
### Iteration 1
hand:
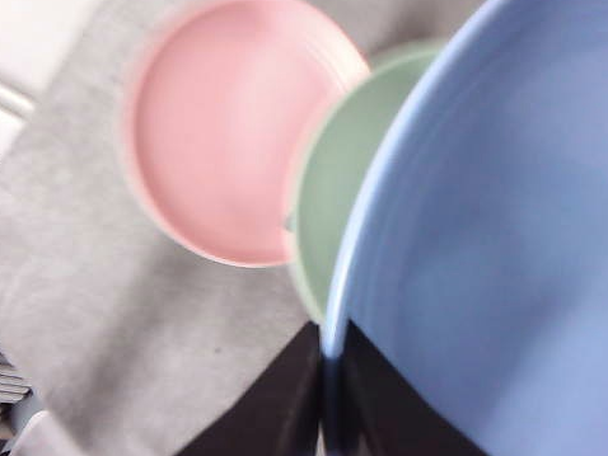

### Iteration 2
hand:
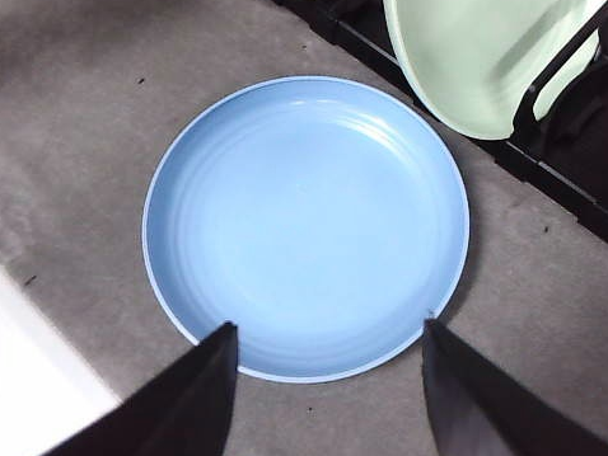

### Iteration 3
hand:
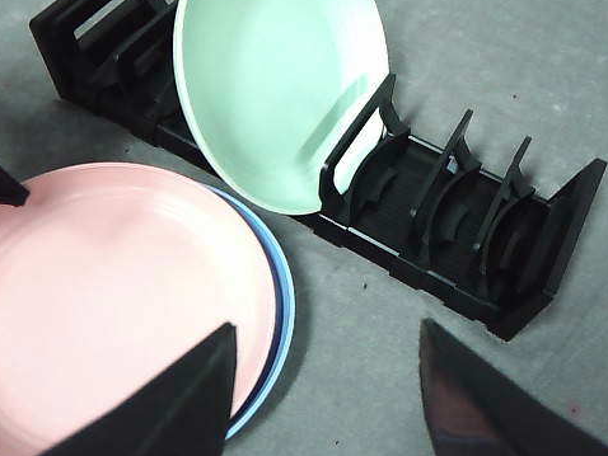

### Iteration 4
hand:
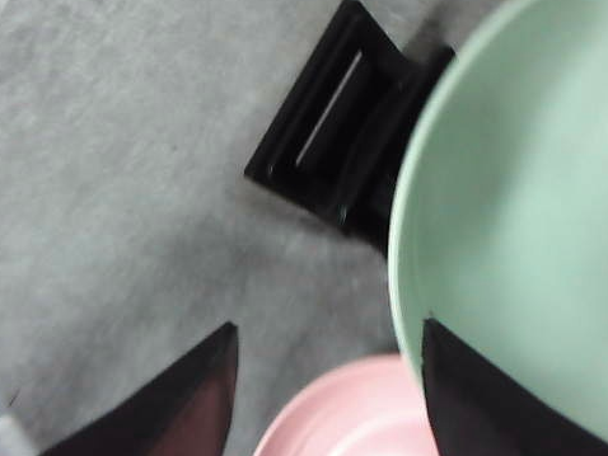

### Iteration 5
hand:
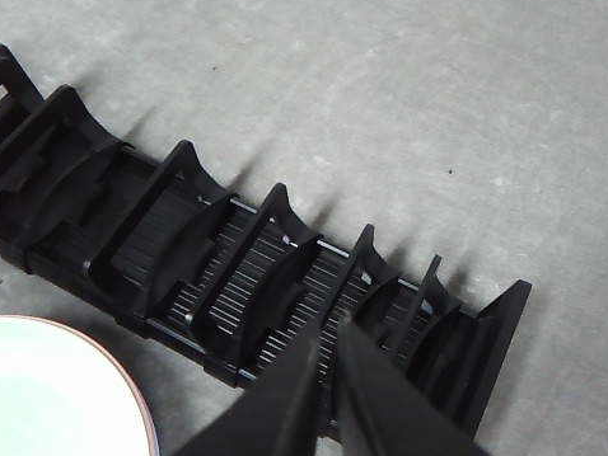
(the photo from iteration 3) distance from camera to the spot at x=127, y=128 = 466mm
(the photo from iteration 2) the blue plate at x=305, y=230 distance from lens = 371mm
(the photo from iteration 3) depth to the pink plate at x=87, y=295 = 392mm
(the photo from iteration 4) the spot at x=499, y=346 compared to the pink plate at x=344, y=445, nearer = the spot at x=499, y=346
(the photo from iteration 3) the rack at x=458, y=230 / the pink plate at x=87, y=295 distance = 267mm
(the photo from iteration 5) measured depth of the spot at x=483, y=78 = 493mm
